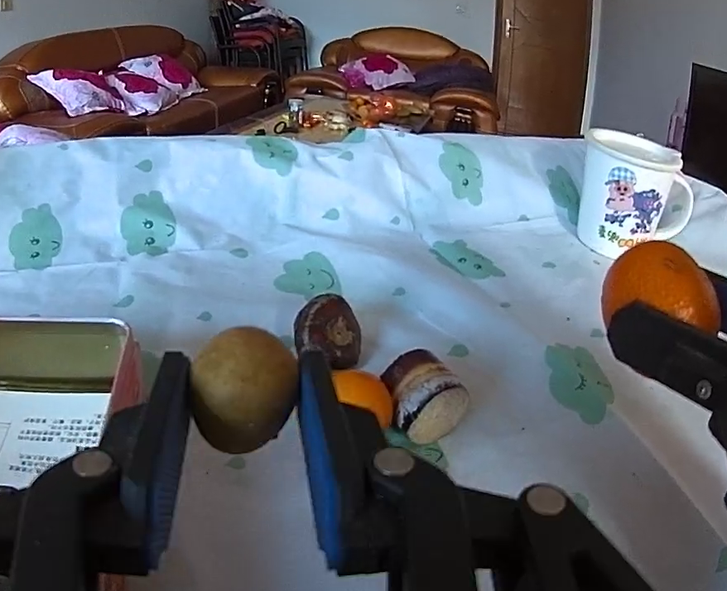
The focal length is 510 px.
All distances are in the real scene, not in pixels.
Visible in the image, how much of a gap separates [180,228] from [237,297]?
9.3cm

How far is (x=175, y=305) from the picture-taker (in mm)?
290

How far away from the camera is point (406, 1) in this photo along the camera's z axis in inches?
149.47

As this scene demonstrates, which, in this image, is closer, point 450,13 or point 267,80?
point 267,80

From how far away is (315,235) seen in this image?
15.20 inches

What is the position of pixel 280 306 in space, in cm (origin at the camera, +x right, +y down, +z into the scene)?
(-5.1, 0.7, 30.7)

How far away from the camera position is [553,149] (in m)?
0.51

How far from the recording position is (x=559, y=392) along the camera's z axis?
25.7cm

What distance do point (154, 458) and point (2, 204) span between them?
360mm

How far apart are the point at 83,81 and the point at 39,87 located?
0.24 m

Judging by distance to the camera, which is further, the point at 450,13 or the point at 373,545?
the point at 450,13

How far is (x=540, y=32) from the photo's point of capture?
3.79 metres

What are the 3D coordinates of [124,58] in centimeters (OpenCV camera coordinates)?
(-143.0, -146.9, 262.3)

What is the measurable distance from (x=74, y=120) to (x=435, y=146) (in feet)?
6.63

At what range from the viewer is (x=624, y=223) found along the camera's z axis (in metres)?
0.40

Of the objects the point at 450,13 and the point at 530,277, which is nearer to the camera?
the point at 530,277

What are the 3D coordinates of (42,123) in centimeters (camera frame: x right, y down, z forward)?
(-136.7, -73.7, 177.6)

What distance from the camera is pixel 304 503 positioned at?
190 millimetres

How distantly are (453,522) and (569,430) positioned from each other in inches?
7.55

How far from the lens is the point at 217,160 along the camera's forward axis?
0.39m

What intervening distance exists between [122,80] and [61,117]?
1.871 ft

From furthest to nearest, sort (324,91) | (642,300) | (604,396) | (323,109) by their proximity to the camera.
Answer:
(324,91) > (323,109) > (604,396) > (642,300)

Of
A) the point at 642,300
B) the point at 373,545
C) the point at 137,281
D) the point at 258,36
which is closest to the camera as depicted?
the point at 373,545
